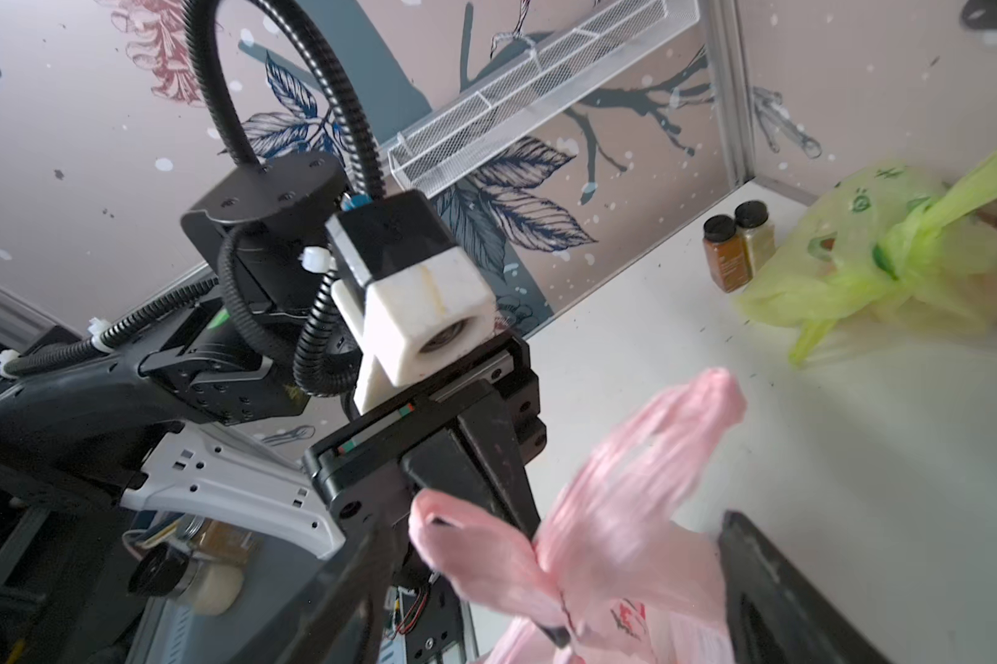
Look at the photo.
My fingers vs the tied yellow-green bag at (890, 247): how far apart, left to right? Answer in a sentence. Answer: That's 29.3 centimetres right.
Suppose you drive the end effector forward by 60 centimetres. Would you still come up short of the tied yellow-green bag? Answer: No.
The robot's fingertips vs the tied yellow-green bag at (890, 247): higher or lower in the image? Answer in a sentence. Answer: The robot's fingertips are lower in the image.
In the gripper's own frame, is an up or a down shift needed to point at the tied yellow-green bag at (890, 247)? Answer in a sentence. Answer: You'd move down.
